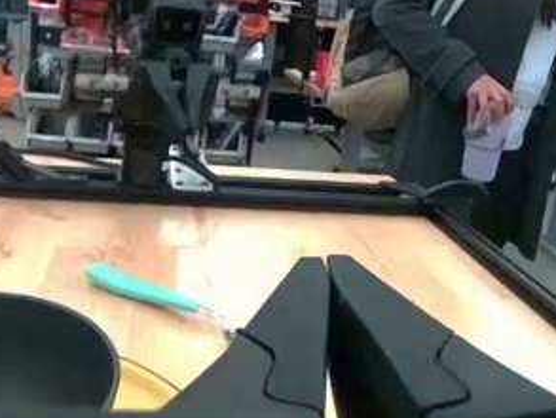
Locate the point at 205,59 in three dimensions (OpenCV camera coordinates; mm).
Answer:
(-67, -138, 561)

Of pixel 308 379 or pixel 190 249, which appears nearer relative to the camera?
pixel 308 379

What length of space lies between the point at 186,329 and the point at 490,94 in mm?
781

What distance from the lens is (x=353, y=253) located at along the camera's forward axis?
2.157 ft

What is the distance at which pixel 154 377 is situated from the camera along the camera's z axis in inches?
14.95

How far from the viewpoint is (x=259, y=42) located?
231.9 cm

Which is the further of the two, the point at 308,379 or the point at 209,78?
the point at 209,78

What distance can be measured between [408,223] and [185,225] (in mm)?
282

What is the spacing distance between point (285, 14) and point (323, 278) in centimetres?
270.6

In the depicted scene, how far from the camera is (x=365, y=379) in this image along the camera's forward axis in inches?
3.04

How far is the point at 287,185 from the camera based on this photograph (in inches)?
31.66

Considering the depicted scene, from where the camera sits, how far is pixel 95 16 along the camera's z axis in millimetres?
2239

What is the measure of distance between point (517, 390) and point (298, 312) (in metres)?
0.03

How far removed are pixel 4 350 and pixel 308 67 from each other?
8.593 ft

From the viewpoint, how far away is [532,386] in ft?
0.21

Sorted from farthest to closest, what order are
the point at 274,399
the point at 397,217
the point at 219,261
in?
the point at 397,217, the point at 219,261, the point at 274,399

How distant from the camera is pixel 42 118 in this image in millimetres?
2266

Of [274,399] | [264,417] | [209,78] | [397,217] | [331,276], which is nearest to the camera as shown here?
[264,417]

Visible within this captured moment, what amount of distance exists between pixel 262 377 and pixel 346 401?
0.03 m

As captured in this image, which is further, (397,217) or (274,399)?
(397,217)

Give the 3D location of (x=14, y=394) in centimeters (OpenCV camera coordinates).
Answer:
(-14.1, 9.8, 32.8)

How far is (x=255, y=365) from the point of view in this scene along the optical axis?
0.07m

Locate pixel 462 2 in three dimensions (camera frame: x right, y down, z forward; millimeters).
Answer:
(333, -374, 1098)
